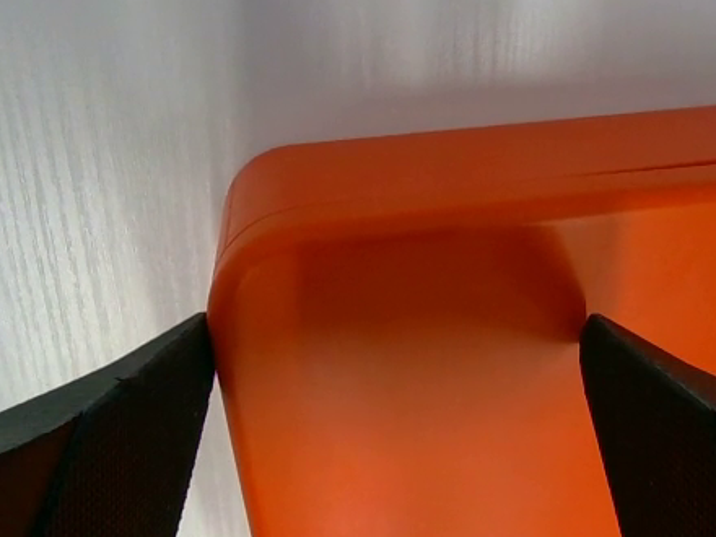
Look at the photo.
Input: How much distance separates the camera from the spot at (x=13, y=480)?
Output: about 7.4 cm
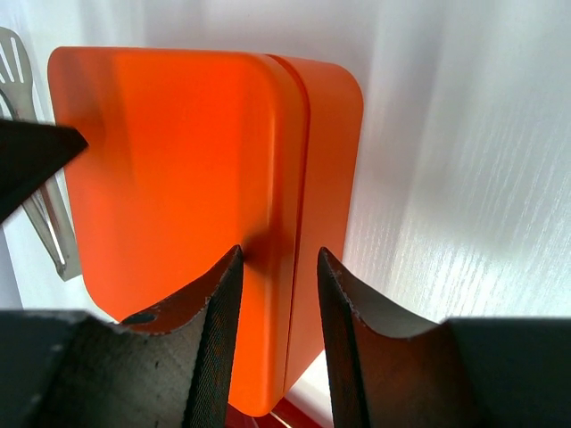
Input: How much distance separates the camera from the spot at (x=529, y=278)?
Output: about 14.9 cm
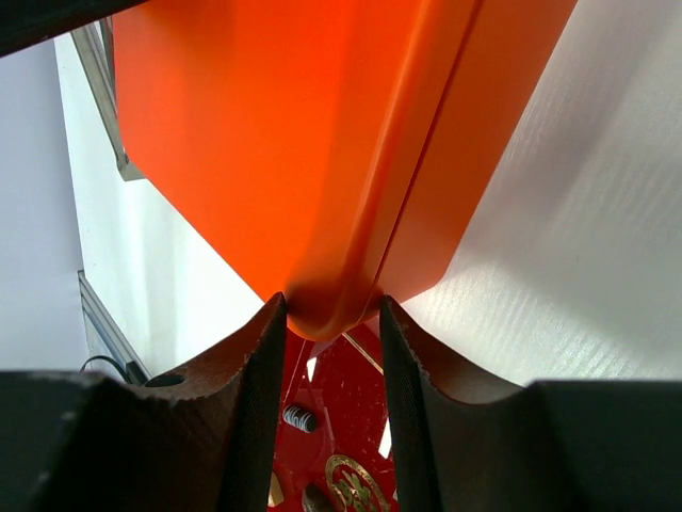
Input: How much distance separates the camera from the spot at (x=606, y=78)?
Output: about 12.0 cm
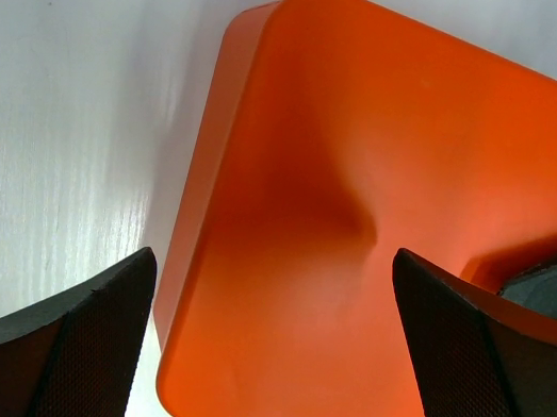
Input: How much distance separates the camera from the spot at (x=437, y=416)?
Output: about 11.0 cm
